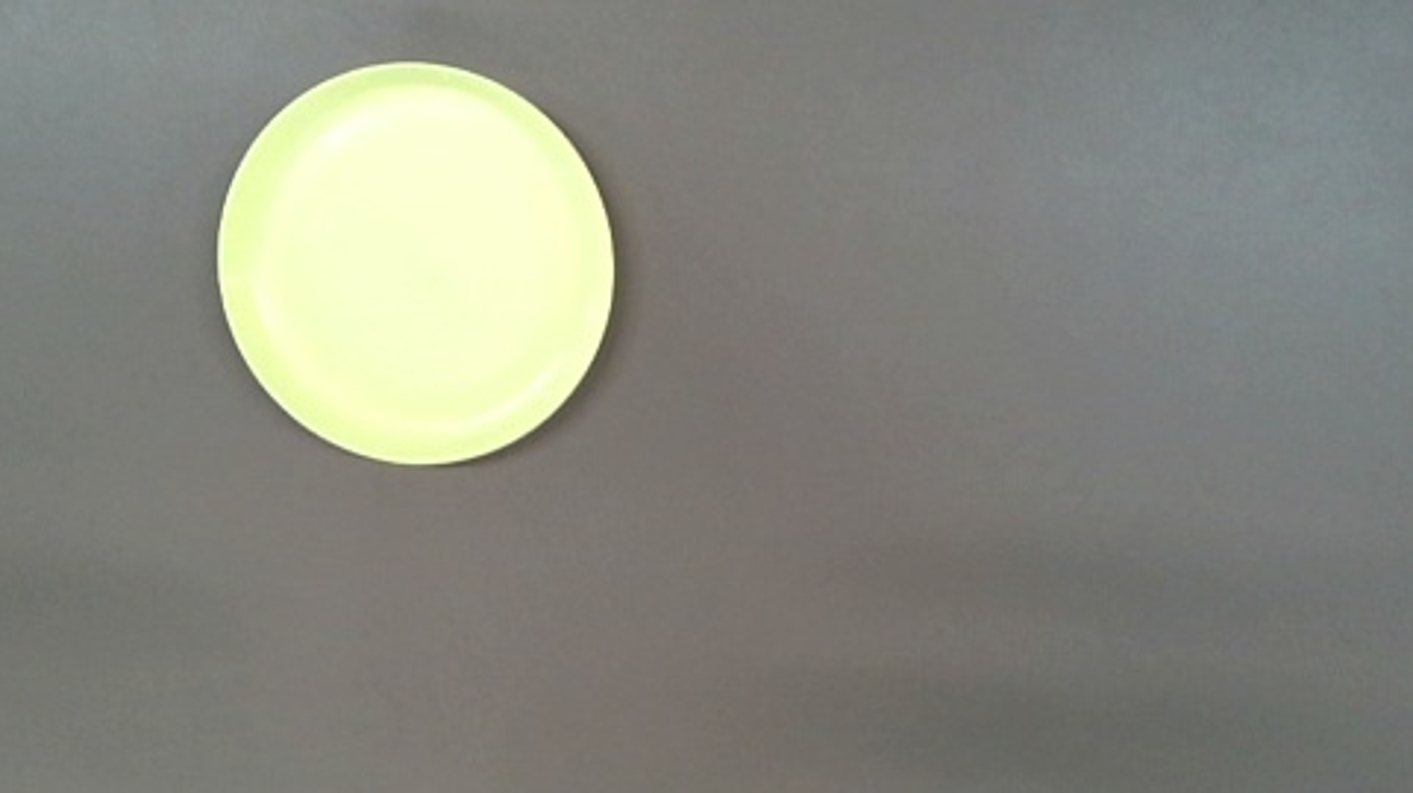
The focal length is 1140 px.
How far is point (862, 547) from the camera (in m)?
0.565
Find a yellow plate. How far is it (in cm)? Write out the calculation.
Pixel: (418, 259)
Edges: (417, 63), (417, 465)
Span in the image = 465 - 63 = 402 px
True span ≈ 18.6 cm
Depth = focal length × true span / span in the image = 1140 × 18.6 / 402 = 52.7 cm
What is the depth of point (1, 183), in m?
0.538
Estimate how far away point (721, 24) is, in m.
0.515
